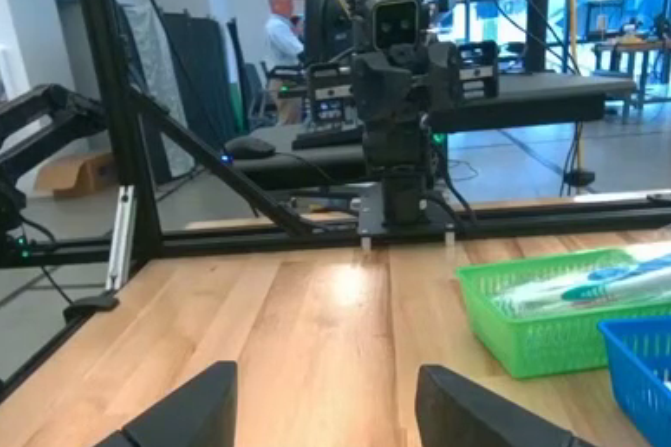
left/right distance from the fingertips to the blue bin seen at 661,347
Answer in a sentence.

Lining my fingers up with the blue bin seen at 661,347 takes a sideways move of 240 millimeters to the right.

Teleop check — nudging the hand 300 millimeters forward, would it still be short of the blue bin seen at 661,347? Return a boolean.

False

